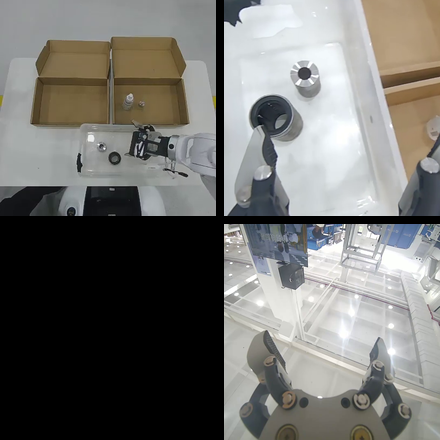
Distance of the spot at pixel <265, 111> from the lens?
237 millimetres.
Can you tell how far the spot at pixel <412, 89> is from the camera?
231 millimetres.
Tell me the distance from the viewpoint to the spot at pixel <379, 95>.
192 millimetres.
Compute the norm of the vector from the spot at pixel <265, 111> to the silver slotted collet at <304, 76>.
67 millimetres.
